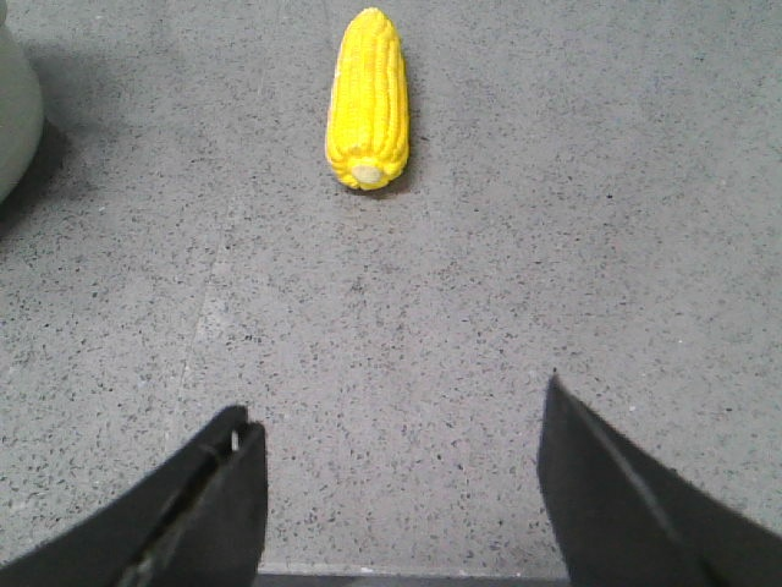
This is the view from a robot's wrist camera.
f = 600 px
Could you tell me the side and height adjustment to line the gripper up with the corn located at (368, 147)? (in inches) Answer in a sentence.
To aim the arm at the corn, jog it 0.6 inches left and 0.8 inches up.

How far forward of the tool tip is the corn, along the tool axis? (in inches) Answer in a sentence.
Ignoring sideways offset, the corn is ahead of the fingertips along the gripper's axis by 10.2 inches.

